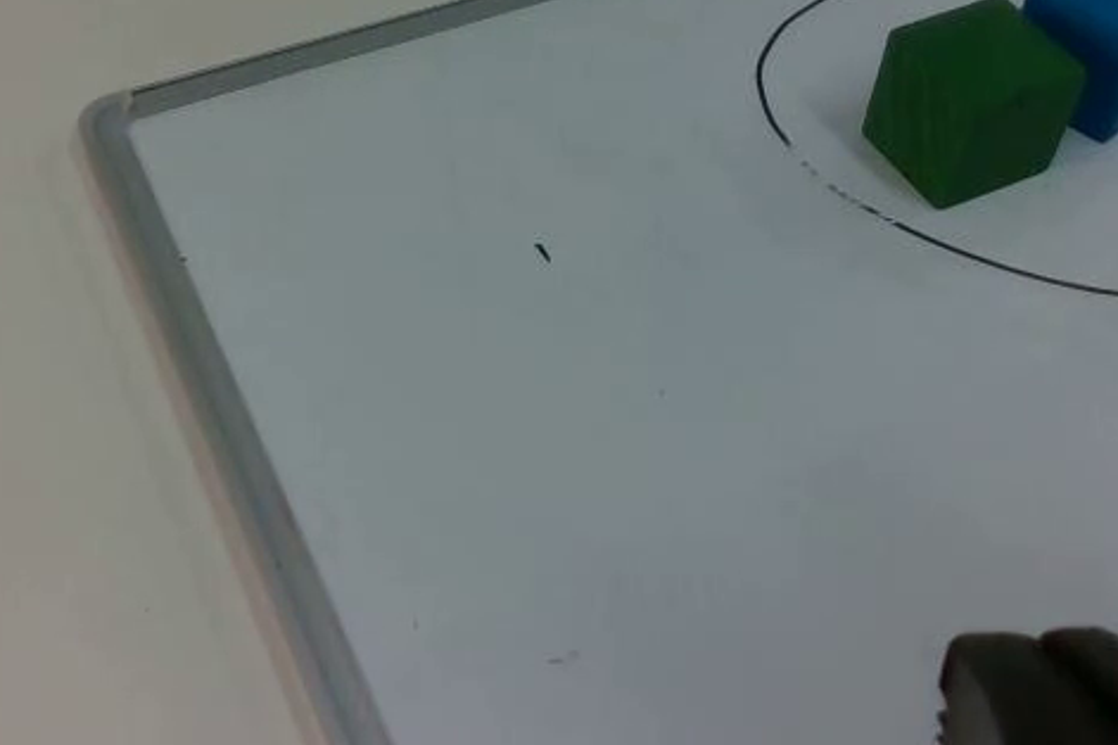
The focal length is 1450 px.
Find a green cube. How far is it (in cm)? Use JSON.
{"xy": [976, 93], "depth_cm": 50.1}
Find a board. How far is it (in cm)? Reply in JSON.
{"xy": [639, 437], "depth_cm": 46.9}
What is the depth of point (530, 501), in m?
0.453
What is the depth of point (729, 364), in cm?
49.0
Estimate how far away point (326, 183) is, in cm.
55.2
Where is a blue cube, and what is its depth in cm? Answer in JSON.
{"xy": [1114, 1], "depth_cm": 53.1}
